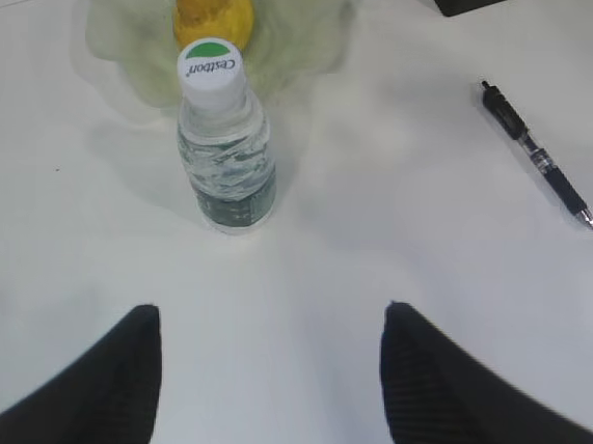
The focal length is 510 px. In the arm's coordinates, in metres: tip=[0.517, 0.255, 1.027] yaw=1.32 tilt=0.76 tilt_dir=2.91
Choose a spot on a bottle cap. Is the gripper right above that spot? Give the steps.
Bottle cap: at (211, 70)
Going straight down, the gripper lands at: (270, 392)
Gap right in the picture ≈ -0.028 m
Gap up in the picture ≈ 0.133 m
Picture right, in the arm's axes = (cos(yaw), sin(yaw)) = (cos(1.32), sin(1.32)) = (0.248, 0.969)
Picture up, in the arm's axes = (-sin(yaw), cos(yaw)) = (-0.969, 0.248)
Move = gap right × picture right + gap up × picture up = -0.028 × (0.248, 0.969) + 0.133 × (-0.969, 0.248) = (-0.136, 0.006) m
Target = tip + move = (0.517, 0.255) + (-0.136, 0.006) = (0.381, 0.261) m
Distance to move = √((-0.136)² + 0.006²) = 0.136 m
Lined up (within 0.02 m)? 0.136 ≥ 0.02, so no
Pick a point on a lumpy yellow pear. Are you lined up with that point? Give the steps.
Lumpy yellow pear: at (213, 4)
Going straight down, the gripper lands at: (270, 392)
Gap right in the picture ≈ -0.044 m
Gap up in the picture ≈ 0.276 m
Picture right, in the arm's axes = (cos(yaw), sin(yaw)) = (cos(1.32), sin(1.32)) = (0.248, 0.969)
Picture up, in the arm's axes = (-sin(yaw), cos(yaw)) = (-0.969, 0.248)
Move = gap right × picture right + gap up × picture up = -0.044 × (0.248, 0.969) + 0.276 × (-0.969, 0.248) = (-0.278, 0.026) m
Target = tip + move = (0.517, 0.255) + (-0.278, 0.026) = (0.239, 0.281) m
Distance to move = √((-0.278)² + 0.026²) = 0.279 m
Lined up (within 0.02 m)? 0.279 ≥ 0.02, so no
